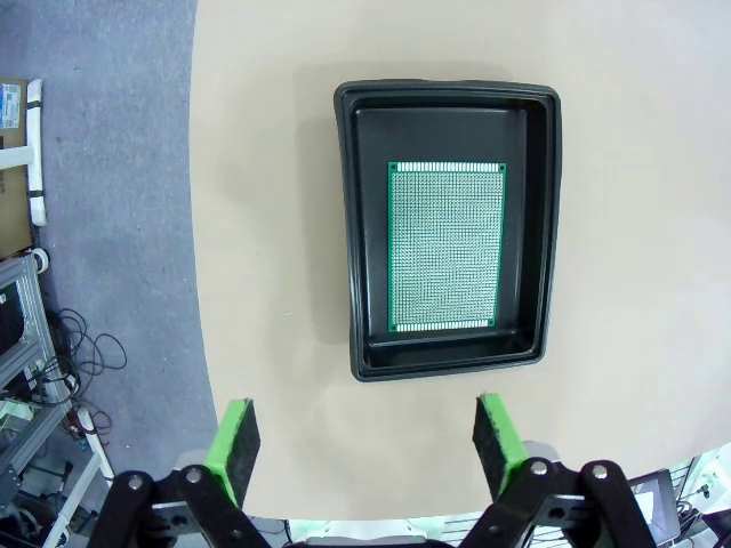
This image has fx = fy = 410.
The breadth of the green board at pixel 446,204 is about 7.9 centimeters.
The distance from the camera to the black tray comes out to 24.4 centimeters.
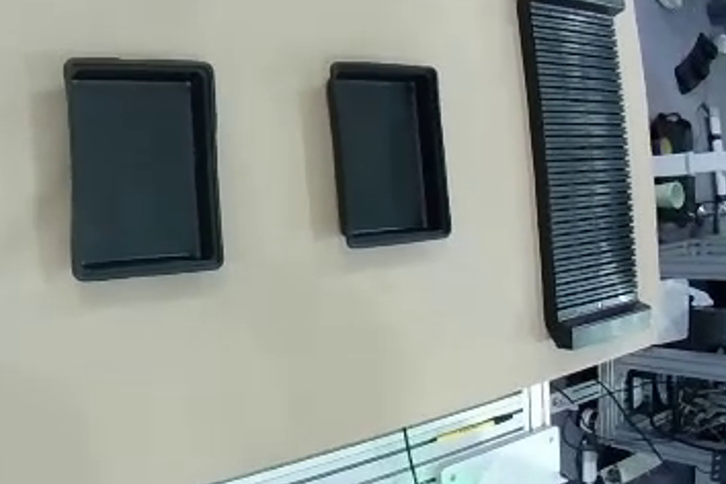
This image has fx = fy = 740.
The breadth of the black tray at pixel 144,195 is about 13.0 centimeters.
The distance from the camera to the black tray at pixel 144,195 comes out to 65.5 centimeters.
